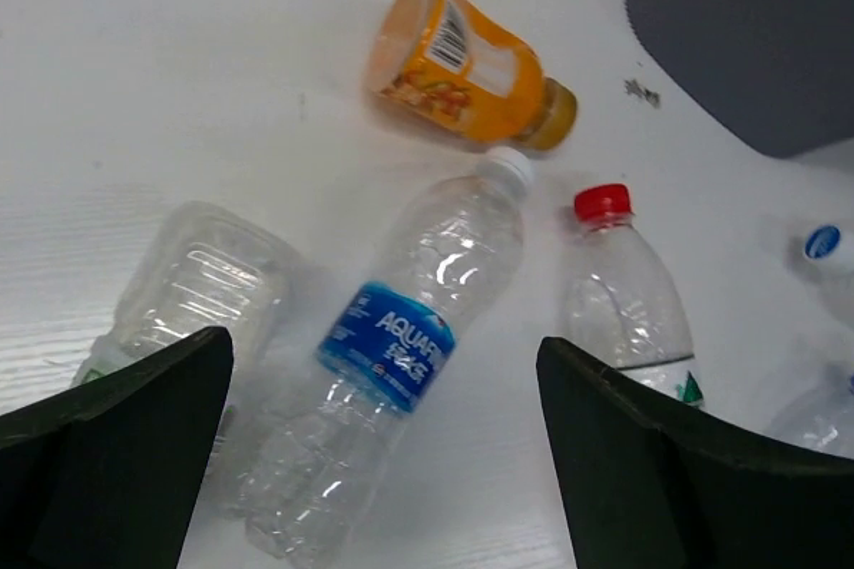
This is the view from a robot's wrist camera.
- If I poke the left side of the red-capped bottle located at 619,290, as seen in the image, does it move closer to the blue-labelled bottle located at 404,347?
- No
- Does nudging the red-capped bottle located at 619,290 on its right side, as the camera sees it, move it closer or farther, relative to the orange bottle located at 470,68?
- Closer
